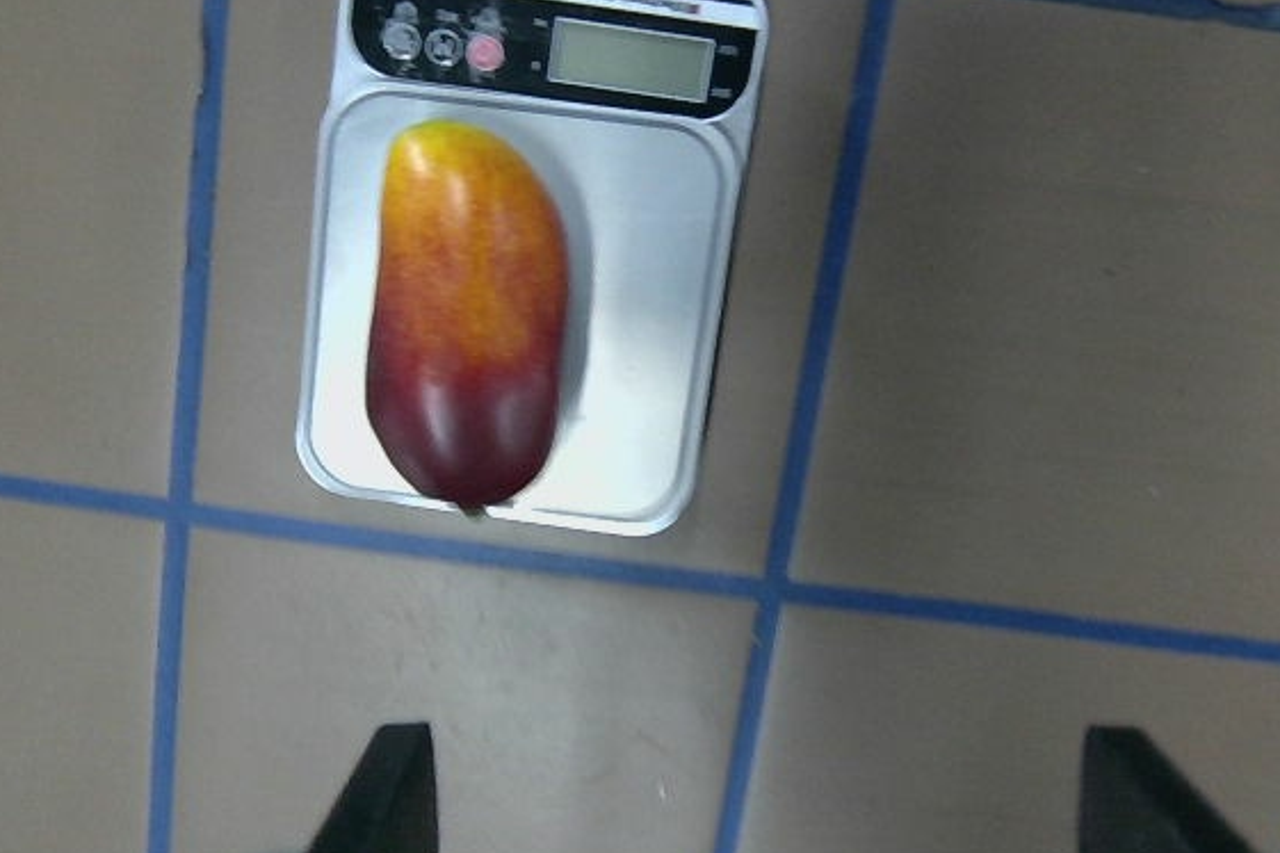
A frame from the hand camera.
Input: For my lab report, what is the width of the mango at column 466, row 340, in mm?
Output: Roughly 62 millimetres
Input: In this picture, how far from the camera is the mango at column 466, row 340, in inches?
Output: Roughly 13.3 inches
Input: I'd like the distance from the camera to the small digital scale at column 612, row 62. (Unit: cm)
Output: Roughly 36.0 centimetres
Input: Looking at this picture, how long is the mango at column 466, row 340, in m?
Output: Roughly 0.122 metres
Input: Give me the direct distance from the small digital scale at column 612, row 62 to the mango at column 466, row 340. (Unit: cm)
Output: Roughly 10.8 centimetres
